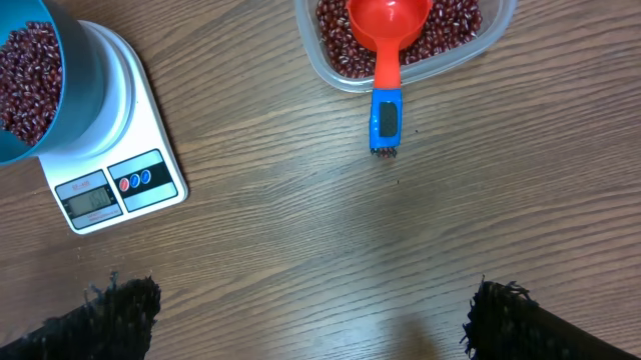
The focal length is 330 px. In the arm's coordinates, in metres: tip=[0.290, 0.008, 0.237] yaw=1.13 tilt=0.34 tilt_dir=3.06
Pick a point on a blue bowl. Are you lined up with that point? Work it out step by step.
Blue bowl: at (83, 76)
Where the gripper would land: (349, 187)
Offset right in the picture ≈ -0.229 m
Offset up in the picture ≈ 0.103 m
Picture right, in the arm's axes = (cos(yaw), sin(yaw)) = (cos(1.13), sin(1.13)) = (0.427, 0.904)
Picture up, in the arm's axes = (-sin(yaw), cos(yaw)) = (-0.904, 0.427)
Move = offset right · picture right + offset up · picture up = -0.229 · (0.427, 0.904) + 0.103 · (-0.904, 0.427) = (-0.191, -0.163) m
New position = tip + move = (0.290, 0.008) + (-0.191, -0.163) = (0.099, -0.155) m
Length of the move = √((-0.191)² + (-0.163)²) = 0.251 m
Lined up (within 0.02 m)? 0.251 ≥ 0.02, so no
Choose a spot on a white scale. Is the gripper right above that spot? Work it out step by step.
White scale: at (114, 176)
Where the gripper would land: (349, 187)
Offset right in the picture ≈ -0.255 m
Offset up in the picture ≈ 0.009 m
Picture right, in the arm's axes = (cos(yaw), sin(yaw)) = (cos(1.13), sin(1.13)) = (0.427, 0.904)
Picture up, in the arm's axes = (-sin(yaw), cos(yaw)) = (-0.904, 0.427)
Move = offset right · picture right + offset up · picture up = -0.255 · (0.427, 0.904) + 0.009 · (-0.904, 0.427) = (-0.117, -0.227) m
New position = tip + move = (0.290, 0.008) + (-0.117, -0.227) = (0.173, -0.219) m
Length of the move = √((-0.117)² + (-0.227)²) = 0.255 m
Lined up (within 0.02 m)? 0.255 ≥ 0.02, so no
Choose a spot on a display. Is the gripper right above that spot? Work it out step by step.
Display: at (90, 201)
Where the gripper would land: (349, 187)
Offset right in the picture ≈ -0.290 m
Offset up in the picture ≈ -0.021 m
Picture right, in the arm's axes = (cos(yaw), sin(yaw)) = (cos(1.13), sin(1.13)) = (0.427, 0.904)
Picture up, in the arm's axes = (-sin(yaw), cos(yaw)) = (-0.904, 0.427)
Move = offset right · picture right + offset up · picture up = -0.290 · (0.427, 0.904) + (-0.021) · (-0.904, 0.427) = (-0.105, -0.271) m
New position = tip + move = (0.290, 0.008) + (-0.105, -0.271) = (0.185, -0.263) m
Length of the move = √((-0.105)² + (-0.271)²) = 0.291 m
Lined up (within 0.02 m)? 0.291 ≥ 0.02, so no
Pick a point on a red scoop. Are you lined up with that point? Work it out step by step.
Red scoop: at (388, 20)
Where the gripper would land: (349, 187)
Offset right in the picture ≈ 0.033 m
Offset up in the picture ≈ 0.148 m
Picture right, in the arm's axes = (cos(yaw), sin(yaw)) = (cos(1.13), sin(1.13)) = (0.427, 0.904)
Picture up, in the arm's axes = (-sin(yaw), cos(yaw)) = (-0.904, 0.427)
Move = offset right · picture right + offset up · picture up = 0.033 · (0.427, 0.904) + 0.148 · (-0.904, 0.427) = (-0.120, 0.093) m
New position = tip + move = (0.290, 0.008) + (-0.120, 0.093) = (0.170, 0.101) m
Length of the move = √((-0.120)² + 0.093²) = 0.152 m
Lined up (within 0.02 m)? 0.152 ≥ 0.02, so no
